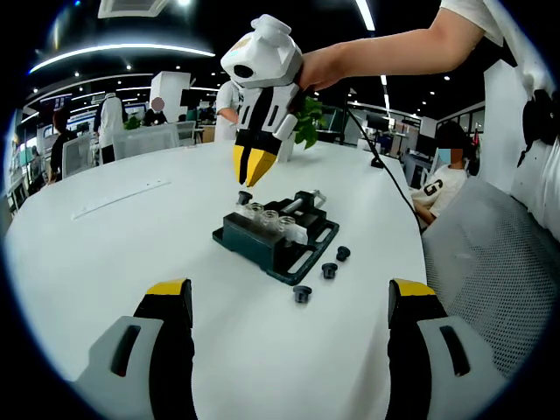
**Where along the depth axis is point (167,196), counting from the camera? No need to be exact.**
0.35m

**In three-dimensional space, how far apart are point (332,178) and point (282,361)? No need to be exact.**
0.55m

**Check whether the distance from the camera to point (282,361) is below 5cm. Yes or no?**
No

